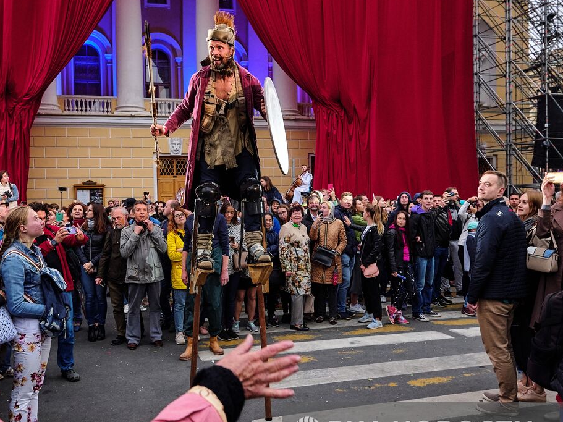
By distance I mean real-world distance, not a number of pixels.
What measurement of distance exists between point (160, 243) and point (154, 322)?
1090mm

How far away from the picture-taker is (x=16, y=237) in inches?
178

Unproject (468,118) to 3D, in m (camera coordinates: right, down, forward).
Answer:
(5.99, -2.97, 17.64)

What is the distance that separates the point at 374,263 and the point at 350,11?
10630 mm

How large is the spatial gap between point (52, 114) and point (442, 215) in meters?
12.4

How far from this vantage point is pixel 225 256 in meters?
6.33

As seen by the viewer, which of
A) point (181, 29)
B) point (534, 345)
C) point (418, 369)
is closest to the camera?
point (534, 345)

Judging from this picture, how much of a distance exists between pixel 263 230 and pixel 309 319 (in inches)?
194

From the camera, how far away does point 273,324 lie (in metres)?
8.82

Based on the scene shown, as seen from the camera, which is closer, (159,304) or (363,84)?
(159,304)

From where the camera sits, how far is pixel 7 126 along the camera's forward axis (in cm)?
1370

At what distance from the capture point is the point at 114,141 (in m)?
17.2

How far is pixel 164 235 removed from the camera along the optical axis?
26.9ft

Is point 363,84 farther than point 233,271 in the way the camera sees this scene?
Yes

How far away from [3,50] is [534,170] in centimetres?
1589

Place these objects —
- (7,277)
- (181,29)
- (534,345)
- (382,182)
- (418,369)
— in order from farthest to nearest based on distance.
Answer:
(181,29), (382,182), (418,369), (7,277), (534,345)

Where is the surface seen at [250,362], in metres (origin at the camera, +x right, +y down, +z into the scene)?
(-0.09, 0.42, 1.49)

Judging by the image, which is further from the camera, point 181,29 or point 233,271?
point 181,29

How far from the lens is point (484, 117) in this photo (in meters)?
20.9

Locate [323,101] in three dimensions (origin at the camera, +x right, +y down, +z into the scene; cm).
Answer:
(122, -319, 1602)

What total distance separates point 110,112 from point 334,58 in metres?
7.36

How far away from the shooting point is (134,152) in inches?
682

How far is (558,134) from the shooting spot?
16.6 metres
